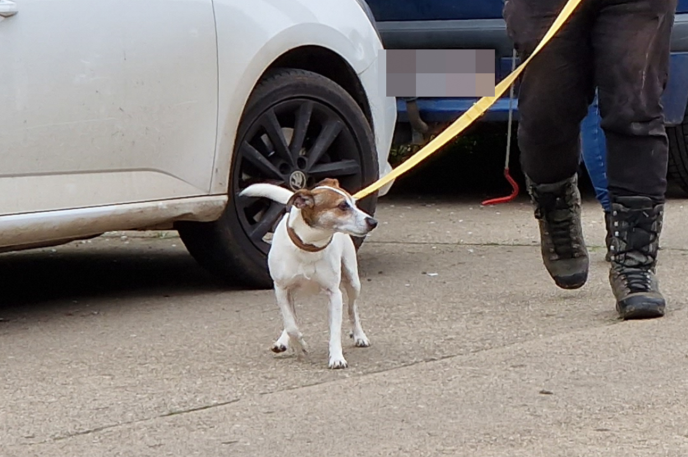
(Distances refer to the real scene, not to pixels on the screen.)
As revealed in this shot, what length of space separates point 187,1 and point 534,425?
148 inches

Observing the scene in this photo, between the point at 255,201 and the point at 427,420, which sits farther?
the point at 255,201

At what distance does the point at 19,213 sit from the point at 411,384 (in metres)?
2.09

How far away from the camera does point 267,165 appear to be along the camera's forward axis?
40.7 feet

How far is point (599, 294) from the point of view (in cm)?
1183

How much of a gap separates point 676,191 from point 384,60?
10.5ft

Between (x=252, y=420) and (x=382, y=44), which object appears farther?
(x=382, y=44)

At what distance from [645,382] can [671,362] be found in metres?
0.46

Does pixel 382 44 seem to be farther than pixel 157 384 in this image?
Yes

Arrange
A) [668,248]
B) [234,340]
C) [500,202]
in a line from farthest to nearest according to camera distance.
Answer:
[500,202], [668,248], [234,340]

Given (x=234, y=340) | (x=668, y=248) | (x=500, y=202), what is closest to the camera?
(x=234, y=340)

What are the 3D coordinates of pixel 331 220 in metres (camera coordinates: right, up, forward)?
(-0.03, 0.02, 9.84)

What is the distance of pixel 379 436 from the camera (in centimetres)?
828

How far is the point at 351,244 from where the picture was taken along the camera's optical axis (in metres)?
10.4

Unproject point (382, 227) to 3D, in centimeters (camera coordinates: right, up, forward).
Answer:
(17, 0, 1566)

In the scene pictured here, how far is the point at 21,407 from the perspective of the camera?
927cm

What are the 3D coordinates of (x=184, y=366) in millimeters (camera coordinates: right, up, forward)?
(-446, -388, 10096)

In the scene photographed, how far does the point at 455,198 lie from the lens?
17.2 metres

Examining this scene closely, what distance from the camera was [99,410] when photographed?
9099 mm

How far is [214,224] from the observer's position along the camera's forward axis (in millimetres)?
12290

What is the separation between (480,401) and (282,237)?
4.60 feet

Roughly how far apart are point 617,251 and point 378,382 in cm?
163

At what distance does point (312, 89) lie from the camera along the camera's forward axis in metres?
12.6
